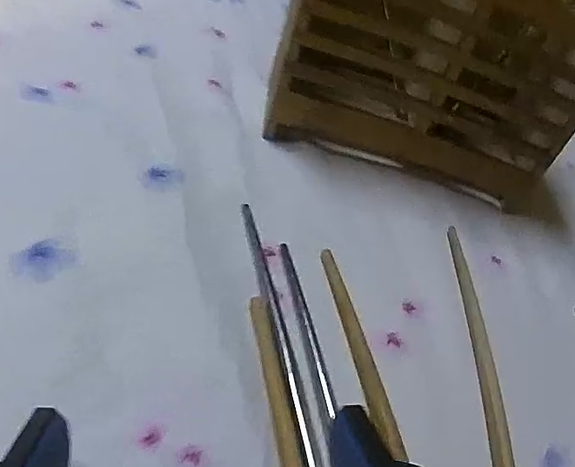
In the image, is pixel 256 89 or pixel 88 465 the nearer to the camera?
pixel 88 465

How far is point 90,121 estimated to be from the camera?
0.703 feet

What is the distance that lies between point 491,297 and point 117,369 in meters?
0.16

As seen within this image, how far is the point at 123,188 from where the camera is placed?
195 millimetres

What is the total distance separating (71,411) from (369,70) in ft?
0.56

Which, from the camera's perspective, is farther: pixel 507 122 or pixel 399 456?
pixel 507 122

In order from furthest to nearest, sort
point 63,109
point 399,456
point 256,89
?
point 256,89
point 63,109
point 399,456

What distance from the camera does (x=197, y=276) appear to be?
18.0 cm

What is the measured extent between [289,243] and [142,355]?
0.07 meters

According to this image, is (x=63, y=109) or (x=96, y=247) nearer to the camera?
(x=96, y=247)

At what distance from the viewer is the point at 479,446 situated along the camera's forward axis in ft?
0.56

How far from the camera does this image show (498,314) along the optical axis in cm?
21.5

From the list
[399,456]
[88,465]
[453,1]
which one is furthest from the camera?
[453,1]

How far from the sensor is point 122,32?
267 millimetres

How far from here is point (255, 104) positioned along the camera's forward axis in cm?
25.4

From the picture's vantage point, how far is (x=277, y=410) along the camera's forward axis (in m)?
0.16

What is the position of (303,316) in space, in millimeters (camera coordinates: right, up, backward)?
(6, -28, -183)

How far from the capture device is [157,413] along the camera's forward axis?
14.4 centimetres

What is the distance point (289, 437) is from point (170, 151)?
124mm

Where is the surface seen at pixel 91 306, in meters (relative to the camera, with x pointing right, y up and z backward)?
(-0.061, -0.023, -0.159)

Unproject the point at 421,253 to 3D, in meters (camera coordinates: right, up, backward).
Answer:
(0.057, -0.008, -0.223)

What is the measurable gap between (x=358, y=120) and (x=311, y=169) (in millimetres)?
31

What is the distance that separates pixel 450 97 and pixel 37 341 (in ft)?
0.62
